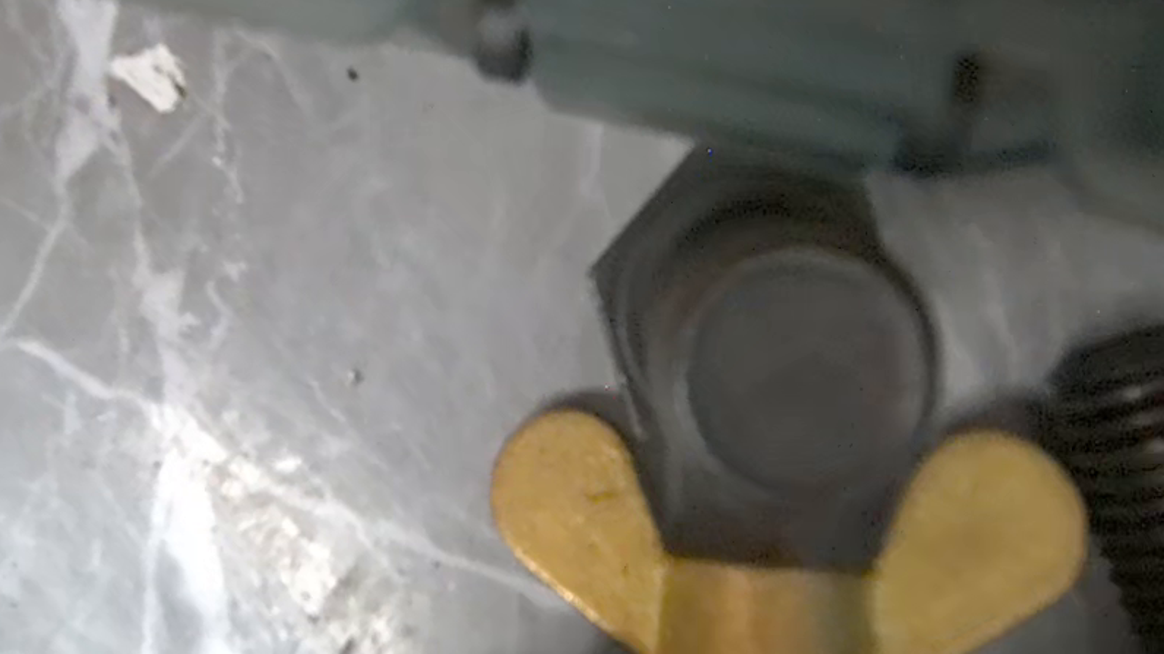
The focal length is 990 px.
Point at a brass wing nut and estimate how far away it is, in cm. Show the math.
Position in the image: (762, 643)
Opposite edges: (519, 558), (1069, 589)
Size in pixels = sqrt((1069 - 519)**2 + (589 - 558)**2) = 551 px
Real size ~ 4.5 cm
Depth = focal length * real size / size in pixels = 990 * 4.5 / 551 = 8.1 cm
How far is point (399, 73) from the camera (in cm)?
9.4
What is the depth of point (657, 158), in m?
0.092
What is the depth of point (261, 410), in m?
0.100
